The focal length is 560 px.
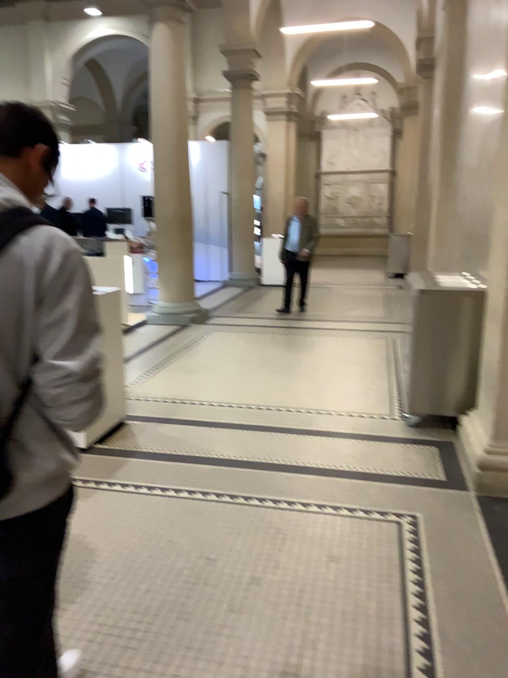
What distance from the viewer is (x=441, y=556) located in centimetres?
255

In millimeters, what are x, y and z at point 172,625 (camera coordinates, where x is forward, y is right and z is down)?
(2127, -313, 1085)

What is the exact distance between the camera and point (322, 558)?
2.53 meters

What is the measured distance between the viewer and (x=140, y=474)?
11.0 feet

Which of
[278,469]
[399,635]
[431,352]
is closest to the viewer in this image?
[399,635]

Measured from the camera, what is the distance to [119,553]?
2566 millimetres

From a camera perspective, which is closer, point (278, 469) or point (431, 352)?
point (278, 469)

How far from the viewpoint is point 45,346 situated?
1007 mm

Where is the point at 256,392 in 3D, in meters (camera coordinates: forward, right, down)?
(4.88, 0.01, 0.48)

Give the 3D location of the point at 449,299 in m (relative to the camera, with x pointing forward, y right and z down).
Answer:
(3.79, 1.31, -0.25)

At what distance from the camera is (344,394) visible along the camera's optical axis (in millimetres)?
4801

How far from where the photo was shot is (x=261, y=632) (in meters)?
2.09

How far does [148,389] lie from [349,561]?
9.31ft

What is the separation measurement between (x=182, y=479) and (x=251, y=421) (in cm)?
105

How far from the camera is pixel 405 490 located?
3164 millimetres

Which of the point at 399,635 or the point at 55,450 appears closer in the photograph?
the point at 55,450

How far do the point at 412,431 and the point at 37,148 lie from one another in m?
3.42

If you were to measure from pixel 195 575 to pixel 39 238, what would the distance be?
1.84 m

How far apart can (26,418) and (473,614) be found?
75.5 inches

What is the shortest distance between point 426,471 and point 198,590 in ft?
5.51

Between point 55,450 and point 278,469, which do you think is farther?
point 278,469

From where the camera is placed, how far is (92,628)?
2.12 m

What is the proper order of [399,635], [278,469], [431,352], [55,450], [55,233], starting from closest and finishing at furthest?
[55,233] < [55,450] < [399,635] < [278,469] < [431,352]
